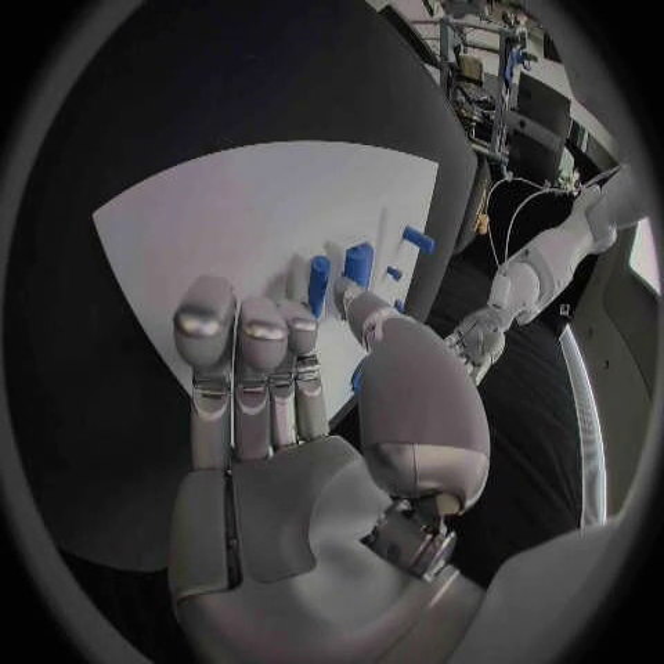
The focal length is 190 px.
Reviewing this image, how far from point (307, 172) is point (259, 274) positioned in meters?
0.071

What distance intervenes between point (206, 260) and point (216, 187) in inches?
1.42

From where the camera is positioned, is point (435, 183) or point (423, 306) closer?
point (435, 183)

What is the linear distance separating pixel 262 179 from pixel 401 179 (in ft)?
0.589

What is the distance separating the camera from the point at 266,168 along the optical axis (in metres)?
0.097

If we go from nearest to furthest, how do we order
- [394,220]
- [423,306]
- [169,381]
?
[169,381], [394,220], [423,306]

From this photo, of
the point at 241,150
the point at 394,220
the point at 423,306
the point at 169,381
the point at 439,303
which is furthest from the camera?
the point at 439,303

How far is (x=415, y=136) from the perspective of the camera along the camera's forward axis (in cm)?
17.2

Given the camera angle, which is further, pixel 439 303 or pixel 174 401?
pixel 439 303

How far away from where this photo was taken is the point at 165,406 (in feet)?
0.365

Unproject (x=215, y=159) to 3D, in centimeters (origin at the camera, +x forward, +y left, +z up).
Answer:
(7.5, 6.2, 7.7)

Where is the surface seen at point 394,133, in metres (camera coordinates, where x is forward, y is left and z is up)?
(0.151, -0.075, 0.174)

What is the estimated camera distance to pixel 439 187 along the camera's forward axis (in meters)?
0.279

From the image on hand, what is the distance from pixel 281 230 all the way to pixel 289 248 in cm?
1.4

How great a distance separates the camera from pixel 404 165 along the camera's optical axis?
18.4 cm

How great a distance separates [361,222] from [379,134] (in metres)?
0.078

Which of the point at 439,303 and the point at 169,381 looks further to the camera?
the point at 439,303

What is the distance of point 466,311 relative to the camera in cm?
139.5

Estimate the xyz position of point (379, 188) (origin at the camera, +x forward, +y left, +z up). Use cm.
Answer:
(17.3, -5.8, 12.3)

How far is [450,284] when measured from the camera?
1.654 m

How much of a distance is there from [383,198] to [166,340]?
23.1cm

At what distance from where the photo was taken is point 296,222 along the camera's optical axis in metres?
0.131

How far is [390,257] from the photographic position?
251mm
